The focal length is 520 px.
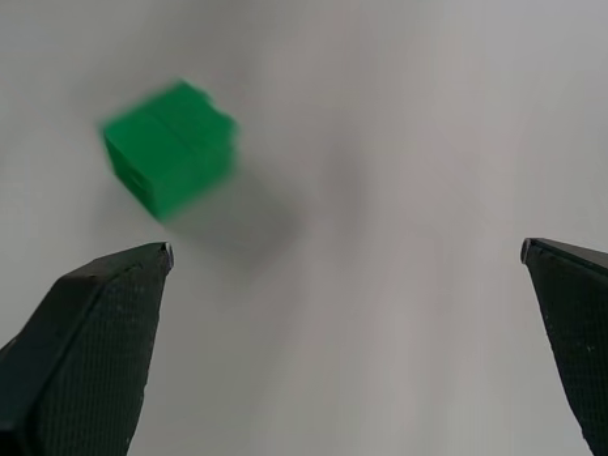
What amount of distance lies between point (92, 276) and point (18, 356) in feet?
0.055

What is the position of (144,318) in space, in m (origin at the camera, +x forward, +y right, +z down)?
(0.092, -0.028, 0.016)

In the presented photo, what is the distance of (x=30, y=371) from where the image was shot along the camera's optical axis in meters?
0.062

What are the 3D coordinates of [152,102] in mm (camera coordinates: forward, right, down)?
(197, -58, -48)

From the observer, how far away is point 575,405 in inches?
3.27

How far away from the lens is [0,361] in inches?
2.47

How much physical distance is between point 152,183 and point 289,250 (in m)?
0.064

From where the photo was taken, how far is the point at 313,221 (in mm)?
228

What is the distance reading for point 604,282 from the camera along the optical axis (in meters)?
0.075

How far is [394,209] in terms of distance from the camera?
9.27 inches

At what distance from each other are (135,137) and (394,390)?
134 millimetres

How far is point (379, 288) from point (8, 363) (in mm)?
167

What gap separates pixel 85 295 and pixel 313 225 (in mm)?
158

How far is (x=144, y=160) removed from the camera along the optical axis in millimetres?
186

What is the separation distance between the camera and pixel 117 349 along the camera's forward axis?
7.9 cm

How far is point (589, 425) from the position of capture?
0.259 feet

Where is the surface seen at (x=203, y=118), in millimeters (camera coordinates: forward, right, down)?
(197, -38, -42)

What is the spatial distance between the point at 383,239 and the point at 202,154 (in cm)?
8.7
